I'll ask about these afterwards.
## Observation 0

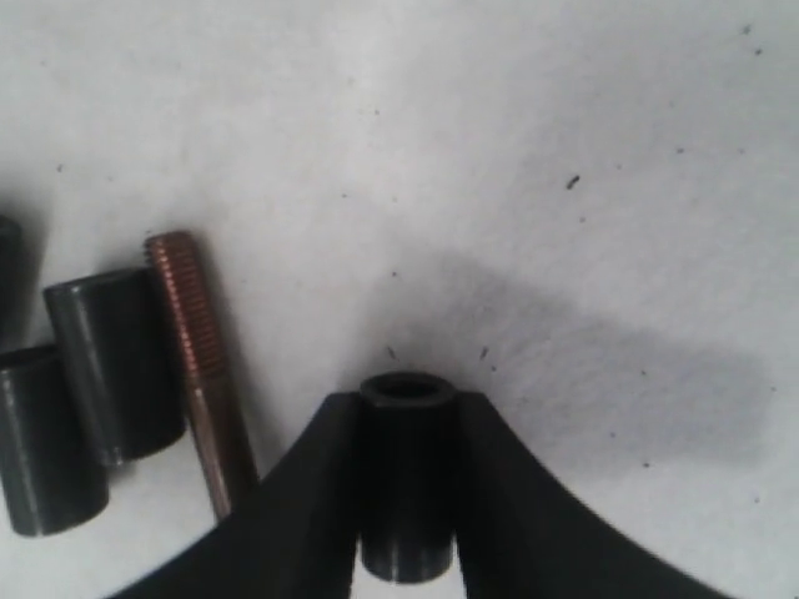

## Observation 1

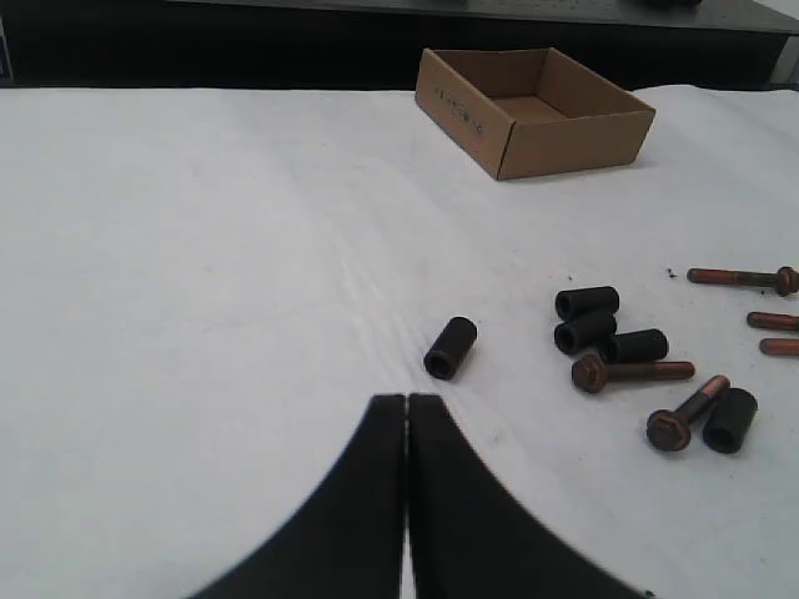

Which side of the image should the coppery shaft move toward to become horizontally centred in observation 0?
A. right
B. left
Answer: A.
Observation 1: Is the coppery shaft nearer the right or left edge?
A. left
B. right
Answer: B.
